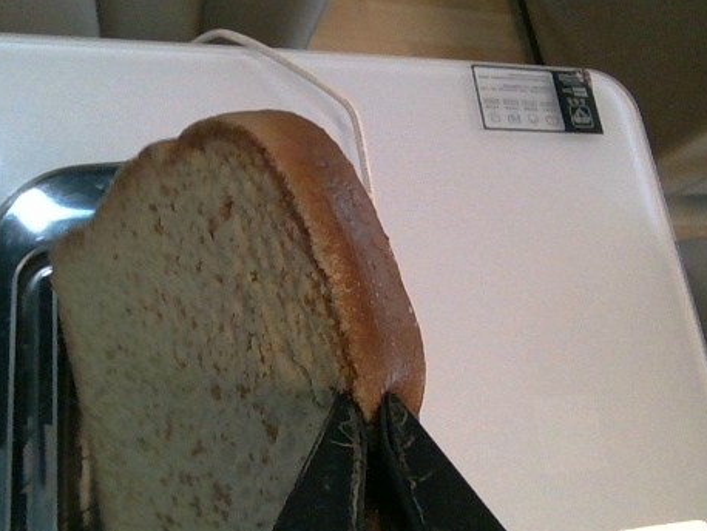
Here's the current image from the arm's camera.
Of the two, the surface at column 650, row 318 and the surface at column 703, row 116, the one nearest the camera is the surface at column 650, row 318.
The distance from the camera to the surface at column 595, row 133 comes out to 63.9 cm.
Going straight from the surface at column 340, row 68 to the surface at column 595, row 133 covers 27.0 cm.
